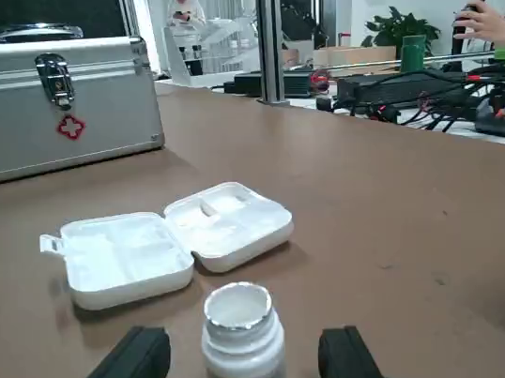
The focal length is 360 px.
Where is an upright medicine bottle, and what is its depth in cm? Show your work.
Position in the image: (238, 377)
Edges: (204, 358), (285, 355)
Size in the image = √((285 − 204)² + (358 − 355)²) = 81 px
True size ≈ 3.1 cm
Depth = focal length × true size / size in the image = 360 × 3.1 / 81 = 13.8 cm
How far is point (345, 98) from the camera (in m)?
0.759
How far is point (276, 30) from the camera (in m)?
0.770
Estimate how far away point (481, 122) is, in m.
0.554
